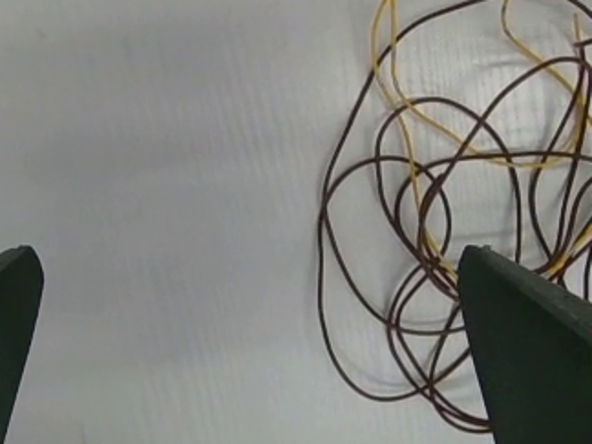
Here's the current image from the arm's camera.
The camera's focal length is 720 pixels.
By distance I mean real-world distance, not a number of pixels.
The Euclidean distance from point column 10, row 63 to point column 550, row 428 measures 9.6 in.
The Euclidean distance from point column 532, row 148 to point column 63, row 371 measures 8.3 in.
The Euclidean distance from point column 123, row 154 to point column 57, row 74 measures 1.6 in.
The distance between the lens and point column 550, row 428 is 4.3 in.
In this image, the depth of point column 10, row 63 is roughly 10.8 in.
